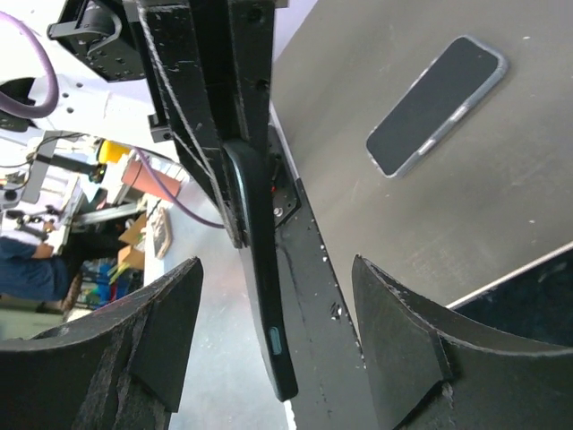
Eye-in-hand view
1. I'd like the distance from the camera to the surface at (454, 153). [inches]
13.0
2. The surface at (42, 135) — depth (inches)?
28.7
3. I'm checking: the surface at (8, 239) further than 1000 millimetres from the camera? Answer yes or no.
Yes.
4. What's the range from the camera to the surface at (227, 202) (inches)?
7.2
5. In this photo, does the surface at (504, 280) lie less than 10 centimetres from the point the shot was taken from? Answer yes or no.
No.
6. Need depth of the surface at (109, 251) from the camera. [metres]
2.930
